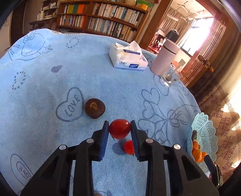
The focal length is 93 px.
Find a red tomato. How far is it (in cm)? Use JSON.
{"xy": [120, 130], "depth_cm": 11.4}
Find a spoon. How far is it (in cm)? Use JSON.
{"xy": [170, 77], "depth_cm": 33.4}
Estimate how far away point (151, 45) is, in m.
2.42
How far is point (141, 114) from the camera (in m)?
0.22
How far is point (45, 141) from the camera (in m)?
0.11
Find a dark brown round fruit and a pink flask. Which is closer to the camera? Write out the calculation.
Dark brown round fruit: pixel (95, 108), depth ≈ 16.4 cm
Pink flask: pixel (165, 60), depth ≈ 30.3 cm
Compare the depths: 16.4 < 30.3
Closer: dark brown round fruit
